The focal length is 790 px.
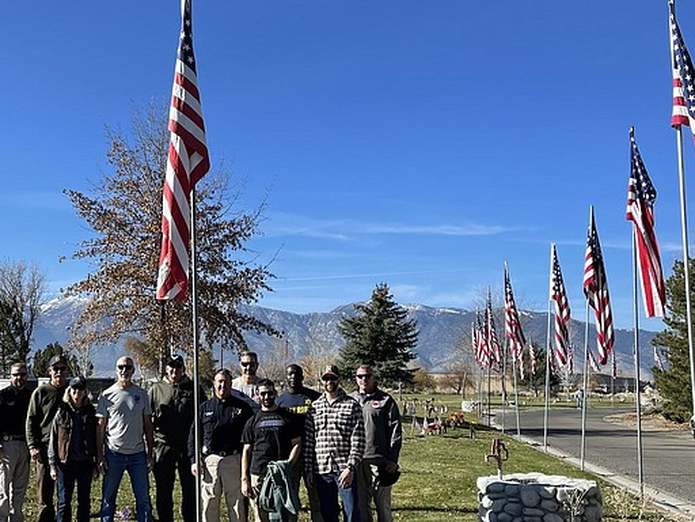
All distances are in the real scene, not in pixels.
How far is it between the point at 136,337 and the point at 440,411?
20740 millimetres

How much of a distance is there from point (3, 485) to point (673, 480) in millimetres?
12961

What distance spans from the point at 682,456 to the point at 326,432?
1711 centimetres

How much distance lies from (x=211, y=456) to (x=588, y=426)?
3379 centimetres

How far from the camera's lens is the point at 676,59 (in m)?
10.2

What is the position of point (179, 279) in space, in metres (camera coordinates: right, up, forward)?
(-1.85, -0.20, 8.66)

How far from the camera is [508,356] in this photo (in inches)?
2664

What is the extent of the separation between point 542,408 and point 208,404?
53968mm

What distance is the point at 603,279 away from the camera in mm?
16503

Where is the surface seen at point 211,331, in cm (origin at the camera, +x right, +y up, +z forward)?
(-442, -226, 2544)

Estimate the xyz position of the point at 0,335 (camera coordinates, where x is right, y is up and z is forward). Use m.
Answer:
(-26.78, -5.71, 60.03)

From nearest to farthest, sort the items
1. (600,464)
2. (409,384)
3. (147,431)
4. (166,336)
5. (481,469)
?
(147,431) → (481,469) → (600,464) → (166,336) → (409,384)

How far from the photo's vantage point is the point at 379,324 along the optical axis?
43.9 m

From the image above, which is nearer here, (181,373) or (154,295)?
(181,373)

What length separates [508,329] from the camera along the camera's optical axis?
94.1 feet

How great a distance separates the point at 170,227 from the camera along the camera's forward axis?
28.5ft

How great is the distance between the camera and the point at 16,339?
60.9 m

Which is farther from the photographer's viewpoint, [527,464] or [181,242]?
[527,464]

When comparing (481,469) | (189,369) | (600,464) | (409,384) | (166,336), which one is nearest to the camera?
(481,469)

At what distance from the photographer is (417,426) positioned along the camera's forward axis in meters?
28.2

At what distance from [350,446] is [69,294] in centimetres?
2084

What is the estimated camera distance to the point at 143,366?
58356mm

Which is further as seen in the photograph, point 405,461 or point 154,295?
point 154,295
